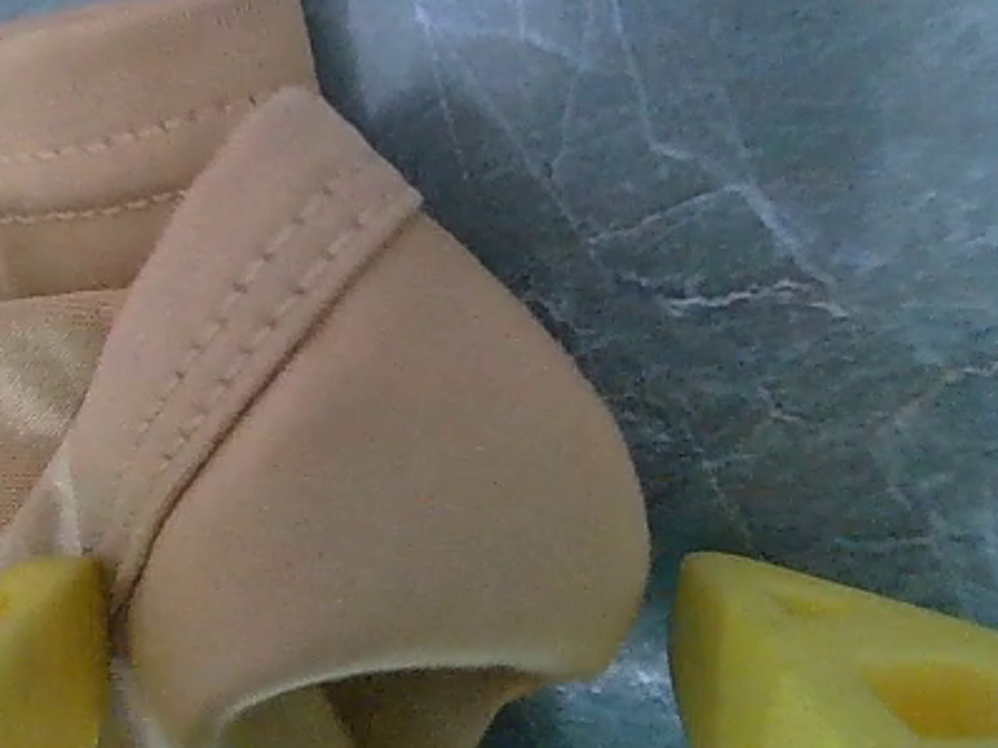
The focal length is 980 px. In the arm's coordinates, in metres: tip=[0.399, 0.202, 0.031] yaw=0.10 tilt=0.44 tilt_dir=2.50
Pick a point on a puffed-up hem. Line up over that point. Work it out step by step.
Puffed-up hem: pixel (327, 465)
Where the gripper would land: (387, 601)
Offset right in the image ≈ -0.001 m
Offset up in the image ≈ 0.018 m
Image right, in the arm's axes = (cos(yaw), sin(yaw)) = (cos(0.10), sin(0.10)) = (0.995, 0.100)
Image up, in the arm's axes = (-sin(yaw), cos(yaw)) = (-0.100, 0.995)
Move = offset right × image right + offset up × image up = -0.001 × (0.995, 0.100) + 0.018 × (-0.100, 0.995) = (-0.003, 0.018) m
Goal = tip + move = (0.399, 0.202) + (-0.003, 0.018) = (0.396, 0.220) m
Length of the move = √((-0.003)² + 0.018²) = 0.018 m
Lined up already (within 0.02 m)? 0.018 < 0.02, so yes
